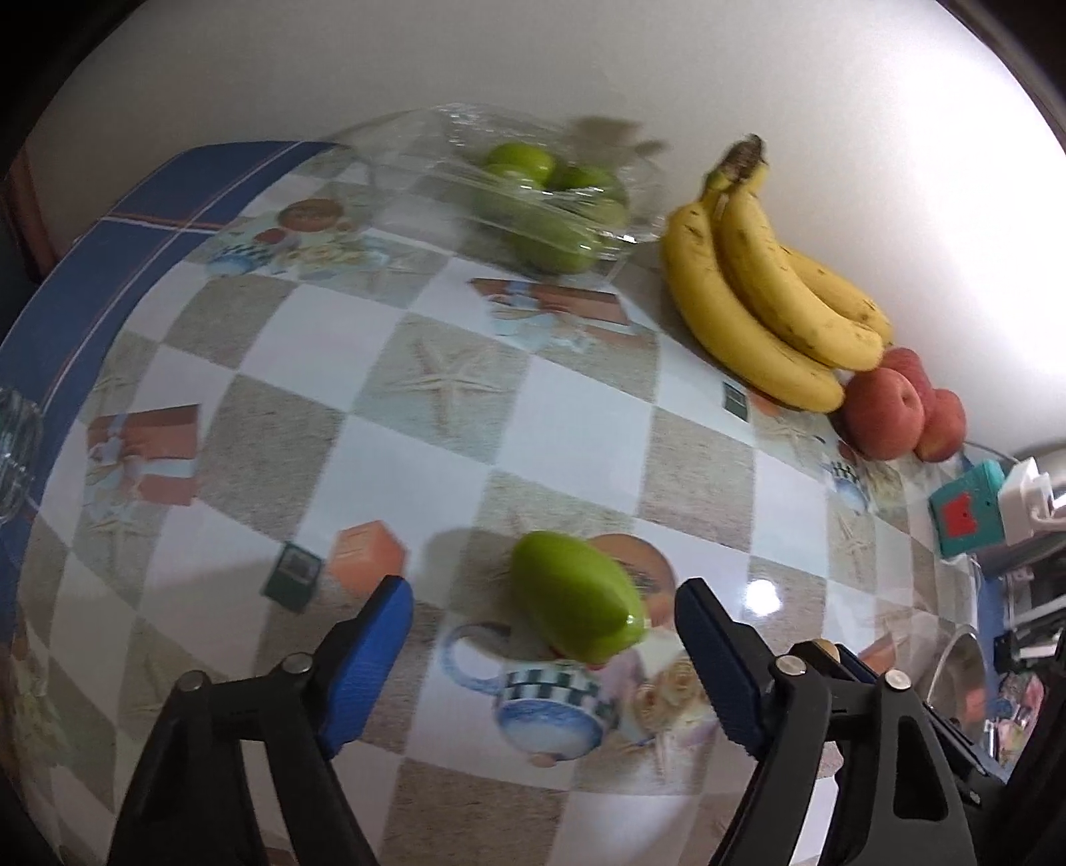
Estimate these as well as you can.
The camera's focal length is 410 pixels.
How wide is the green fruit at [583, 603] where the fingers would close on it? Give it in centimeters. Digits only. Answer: 3.5
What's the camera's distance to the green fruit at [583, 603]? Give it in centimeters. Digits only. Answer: 12.7
